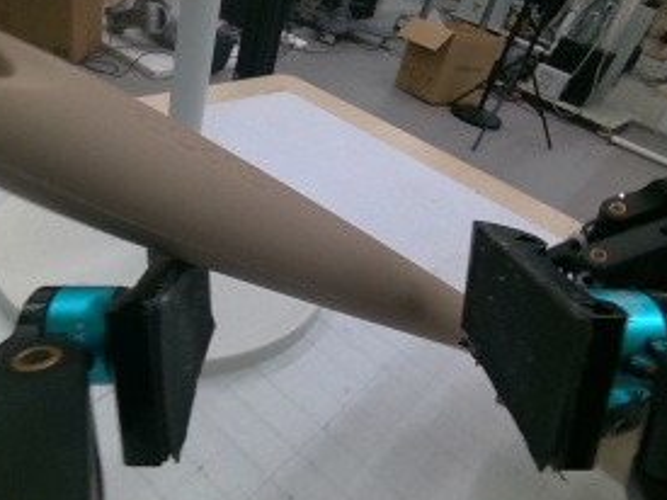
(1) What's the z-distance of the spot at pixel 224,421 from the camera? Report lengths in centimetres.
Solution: 24.6 centimetres.
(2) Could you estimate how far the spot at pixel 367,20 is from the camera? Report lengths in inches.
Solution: 138.3 inches.
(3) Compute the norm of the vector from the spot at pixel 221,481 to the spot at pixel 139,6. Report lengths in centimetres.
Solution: 243.4 centimetres.
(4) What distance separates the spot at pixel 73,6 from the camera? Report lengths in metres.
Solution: 1.851 metres.
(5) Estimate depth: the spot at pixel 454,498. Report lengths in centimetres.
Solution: 25.1 centimetres.
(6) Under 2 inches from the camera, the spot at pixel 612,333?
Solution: No.
